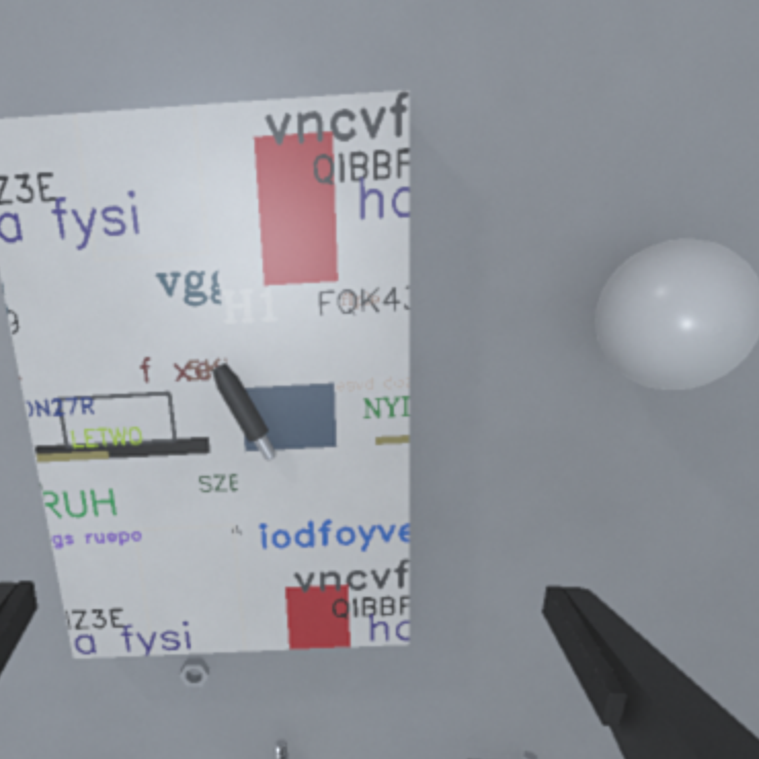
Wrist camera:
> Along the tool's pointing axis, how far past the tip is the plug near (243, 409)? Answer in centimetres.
Roughly 17.2 centimetres.
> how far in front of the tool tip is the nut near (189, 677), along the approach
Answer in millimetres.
Close to 193 millimetres.
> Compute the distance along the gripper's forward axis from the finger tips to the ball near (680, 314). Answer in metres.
0.154 metres more.
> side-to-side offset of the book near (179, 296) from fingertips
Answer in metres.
Approximately 0.044 metres to the left.
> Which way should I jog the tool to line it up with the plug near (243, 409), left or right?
Hmm, left.
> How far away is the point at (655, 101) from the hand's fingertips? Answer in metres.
Approximately 0.267 metres.
